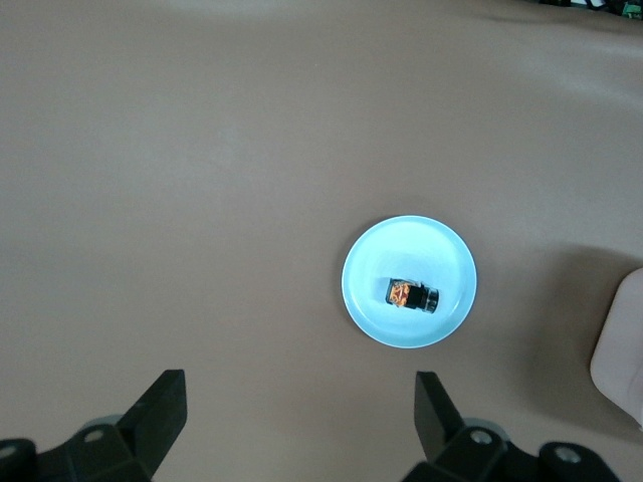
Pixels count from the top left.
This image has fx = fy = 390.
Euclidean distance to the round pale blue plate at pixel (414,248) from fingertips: 411 millimetres
